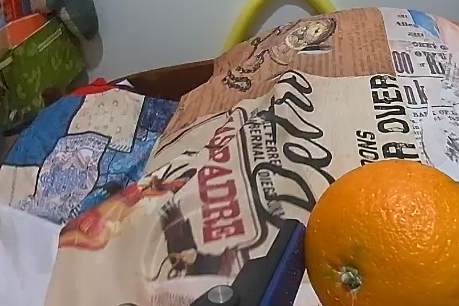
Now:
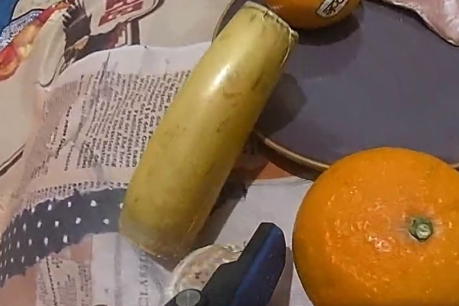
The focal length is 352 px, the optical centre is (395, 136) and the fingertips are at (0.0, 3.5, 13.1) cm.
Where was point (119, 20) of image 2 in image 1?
[226, 244]
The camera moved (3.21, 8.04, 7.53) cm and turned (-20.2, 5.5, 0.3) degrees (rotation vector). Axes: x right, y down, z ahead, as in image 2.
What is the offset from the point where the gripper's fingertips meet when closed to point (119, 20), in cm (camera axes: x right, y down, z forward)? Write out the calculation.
Match in image 1: (226, 244)
Lens distortion: too large to triangulate
Depth ≈ 18.1 cm
Right of the camera ≈ -19.5 cm
Down from the camera ≈ -8.2 cm
From the fingertips = (right, down, depth) - fingertips = (-19.5, -8.2, 18.1) - (0.0, 3.5, 13.1) = (-19.5, -11.7, 5.0) cm
Between the fingers? no
